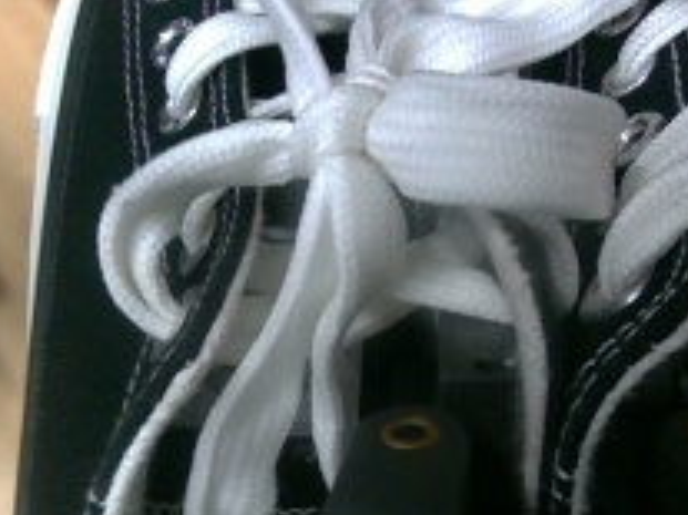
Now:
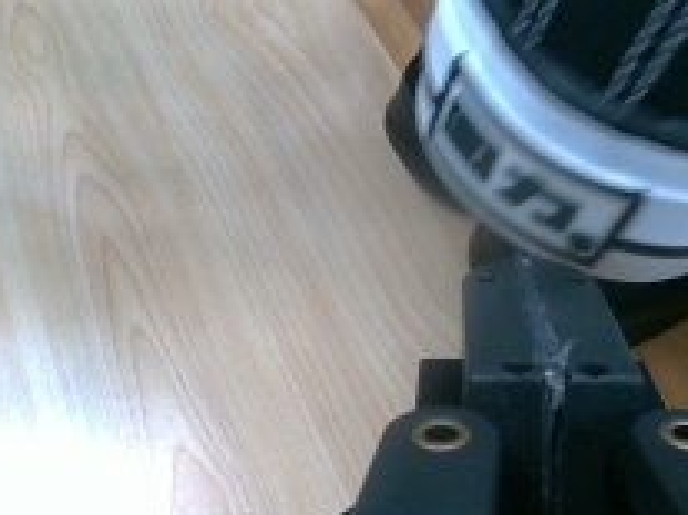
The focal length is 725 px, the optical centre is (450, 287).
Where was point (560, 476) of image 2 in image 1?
moved
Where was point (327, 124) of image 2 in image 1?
hidden
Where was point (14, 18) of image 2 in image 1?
out of view
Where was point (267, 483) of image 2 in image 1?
out of view
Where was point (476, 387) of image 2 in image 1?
on the gripper
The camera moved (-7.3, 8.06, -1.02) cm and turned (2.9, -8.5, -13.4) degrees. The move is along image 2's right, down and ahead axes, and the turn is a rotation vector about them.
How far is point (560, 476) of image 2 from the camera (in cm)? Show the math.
Match in image 1: it moved, so can't triangulate
Depth ≈ 8.3 cm
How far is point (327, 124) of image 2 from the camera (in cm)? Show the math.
Match in image 1: hidden, so can't triangulate
Depth ≈ 38.1 cm
